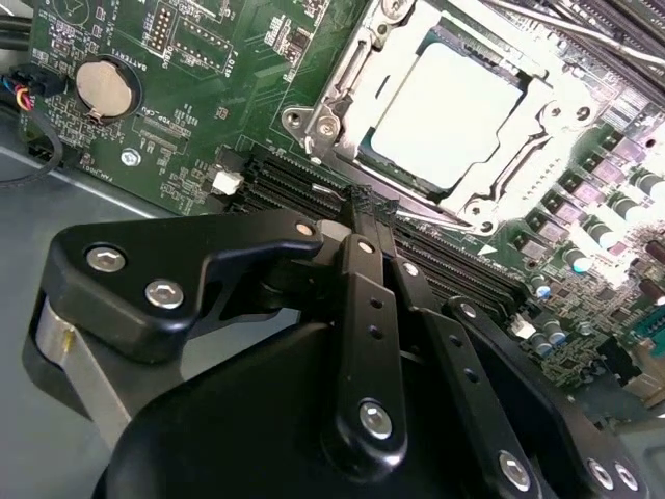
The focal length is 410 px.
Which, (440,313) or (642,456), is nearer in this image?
(440,313)

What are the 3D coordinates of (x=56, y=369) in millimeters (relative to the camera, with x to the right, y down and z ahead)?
(-52, 23, 77)

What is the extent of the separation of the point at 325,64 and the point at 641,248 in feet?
0.53

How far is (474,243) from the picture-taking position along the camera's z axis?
0.18m

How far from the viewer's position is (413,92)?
5.68 inches

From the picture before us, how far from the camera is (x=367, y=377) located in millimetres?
70

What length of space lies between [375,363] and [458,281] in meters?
0.13

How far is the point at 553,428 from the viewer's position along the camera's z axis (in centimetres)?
8.6

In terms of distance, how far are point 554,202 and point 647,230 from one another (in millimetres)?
48

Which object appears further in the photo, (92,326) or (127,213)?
(127,213)

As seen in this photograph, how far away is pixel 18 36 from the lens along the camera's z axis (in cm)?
15.6

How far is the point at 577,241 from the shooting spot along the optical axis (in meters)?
0.18

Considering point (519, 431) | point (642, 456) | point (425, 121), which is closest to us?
point (519, 431)

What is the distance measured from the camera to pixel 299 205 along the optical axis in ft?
0.57

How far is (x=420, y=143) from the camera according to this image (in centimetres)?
15.4

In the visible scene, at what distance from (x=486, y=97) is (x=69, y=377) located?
146 millimetres

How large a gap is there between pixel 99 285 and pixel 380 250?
8.0 cm

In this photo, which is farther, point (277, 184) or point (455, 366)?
point (277, 184)

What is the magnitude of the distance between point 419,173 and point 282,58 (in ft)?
0.22

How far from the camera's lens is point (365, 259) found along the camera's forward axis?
0.370ft

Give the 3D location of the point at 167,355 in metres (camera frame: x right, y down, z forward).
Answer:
(-0.028, 0.019, 0.071)

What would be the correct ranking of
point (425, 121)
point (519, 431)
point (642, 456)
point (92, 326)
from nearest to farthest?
point (92, 326) → point (519, 431) → point (425, 121) → point (642, 456)

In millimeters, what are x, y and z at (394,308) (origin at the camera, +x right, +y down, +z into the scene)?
(15, 14, 95)
